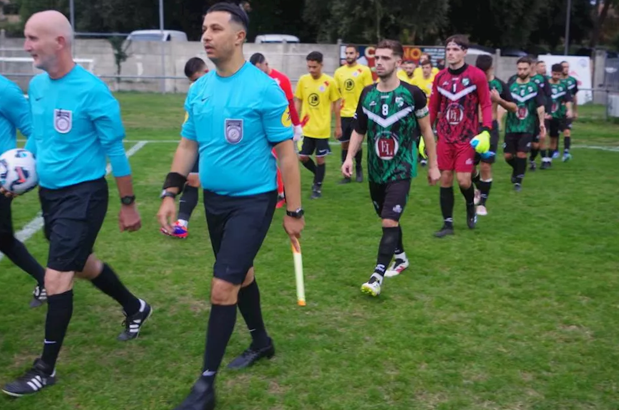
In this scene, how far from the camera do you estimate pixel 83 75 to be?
13.6ft

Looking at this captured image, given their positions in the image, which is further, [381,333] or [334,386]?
[381,333]

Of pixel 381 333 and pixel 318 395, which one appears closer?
pixel 318 395

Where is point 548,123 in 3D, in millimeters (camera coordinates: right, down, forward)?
(4670, -1603, 13505)

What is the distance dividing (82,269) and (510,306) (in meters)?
3.37

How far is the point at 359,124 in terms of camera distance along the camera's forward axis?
6.24 m

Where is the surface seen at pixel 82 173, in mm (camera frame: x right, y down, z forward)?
(-1370, -190, 4144)

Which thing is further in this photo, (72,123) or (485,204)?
(485,204)

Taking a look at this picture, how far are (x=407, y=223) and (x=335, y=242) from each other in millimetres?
1287

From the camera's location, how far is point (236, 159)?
12.8 ft

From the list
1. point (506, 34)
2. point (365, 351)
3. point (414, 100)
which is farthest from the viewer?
point (506, 34)

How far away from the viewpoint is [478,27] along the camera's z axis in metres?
43.0

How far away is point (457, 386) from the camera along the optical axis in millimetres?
4325

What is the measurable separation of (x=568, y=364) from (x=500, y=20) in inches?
1554

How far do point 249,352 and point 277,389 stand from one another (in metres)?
0.42

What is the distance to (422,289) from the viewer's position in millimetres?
6081

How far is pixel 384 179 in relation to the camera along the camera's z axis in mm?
6039

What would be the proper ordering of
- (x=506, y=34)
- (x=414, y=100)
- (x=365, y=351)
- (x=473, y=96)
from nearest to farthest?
(x=365, y=351) < (x=414, y=100) < (x=473, y=96) < (x=506, y=34)

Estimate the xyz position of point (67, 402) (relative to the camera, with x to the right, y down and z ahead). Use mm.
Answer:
(-1417, 1153, 4060)

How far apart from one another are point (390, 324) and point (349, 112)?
6.48 m

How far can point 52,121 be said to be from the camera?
4.09 m

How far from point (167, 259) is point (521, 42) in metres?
39.9

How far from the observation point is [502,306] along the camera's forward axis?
18.6ft
